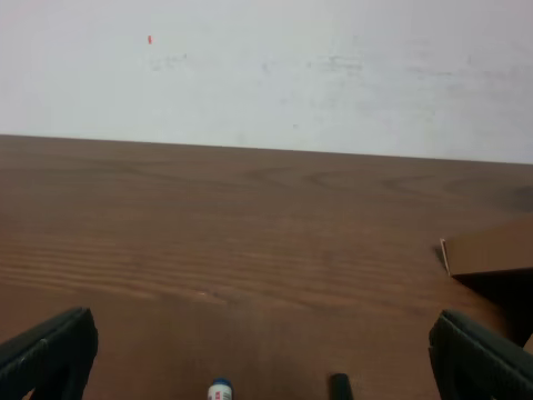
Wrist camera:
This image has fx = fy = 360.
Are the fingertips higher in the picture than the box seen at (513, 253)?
no

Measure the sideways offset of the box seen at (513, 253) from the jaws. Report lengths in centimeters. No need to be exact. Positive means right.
+20

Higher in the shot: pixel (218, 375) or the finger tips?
the finger tips

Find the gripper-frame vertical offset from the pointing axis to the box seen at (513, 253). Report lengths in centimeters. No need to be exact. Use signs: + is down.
+9

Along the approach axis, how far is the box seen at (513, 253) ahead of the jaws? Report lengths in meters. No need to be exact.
0.17

